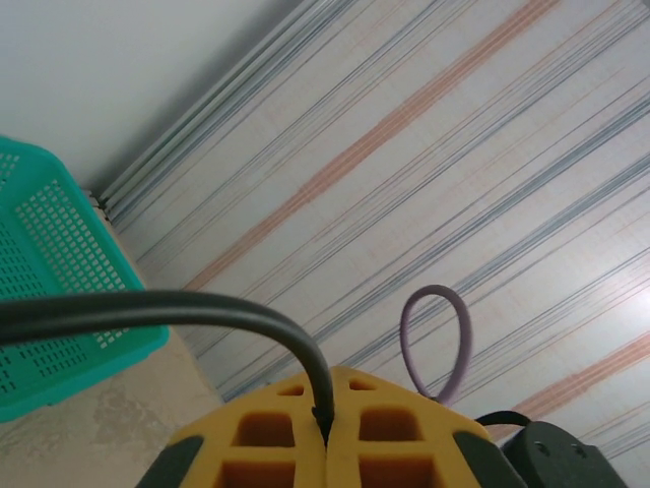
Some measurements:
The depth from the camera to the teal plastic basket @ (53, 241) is 22.9 inches.
